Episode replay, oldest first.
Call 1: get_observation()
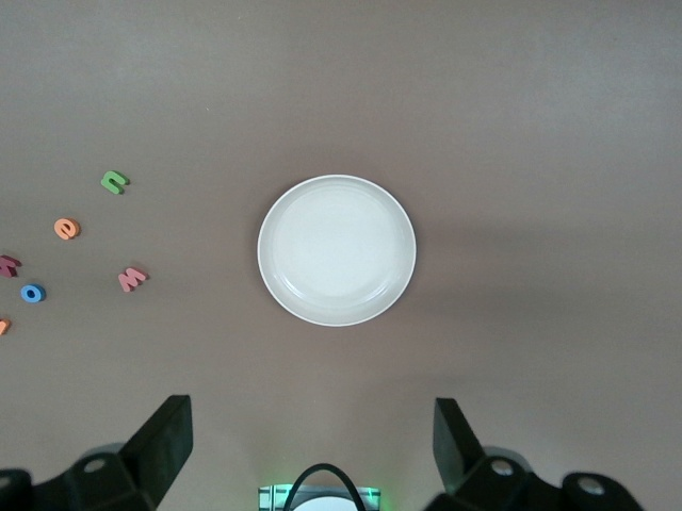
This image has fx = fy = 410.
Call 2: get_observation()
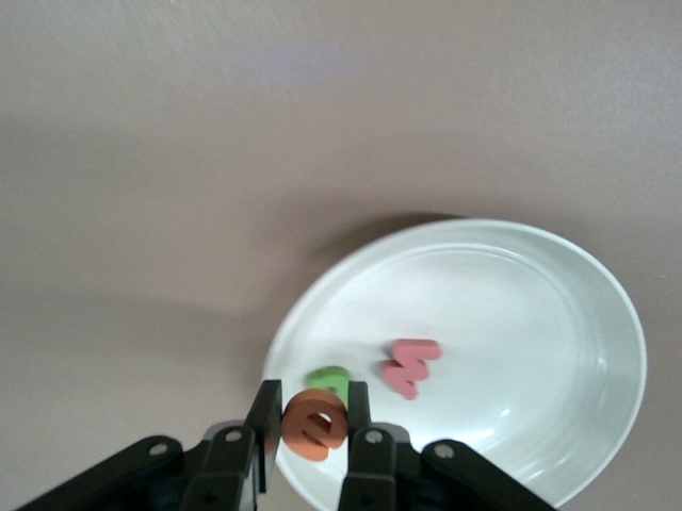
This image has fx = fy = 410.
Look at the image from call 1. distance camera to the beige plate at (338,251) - 54 centimetres
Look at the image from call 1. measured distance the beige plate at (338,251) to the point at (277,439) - 32 centimetres
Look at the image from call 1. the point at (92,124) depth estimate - 49 centimetres
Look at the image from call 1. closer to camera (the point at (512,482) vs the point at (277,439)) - the point at (512,482)
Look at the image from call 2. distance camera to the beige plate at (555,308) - 22 centimetres
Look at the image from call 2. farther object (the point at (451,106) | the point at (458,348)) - the point at (458,348)
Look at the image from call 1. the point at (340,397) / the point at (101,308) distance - 36 centimetres
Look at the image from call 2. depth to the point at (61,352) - 22 centimetres
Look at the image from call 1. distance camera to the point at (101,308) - 56 centimetres
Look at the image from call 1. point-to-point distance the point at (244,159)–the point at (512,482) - 47 centimetres
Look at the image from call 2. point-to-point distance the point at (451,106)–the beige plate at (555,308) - 12 centimetres
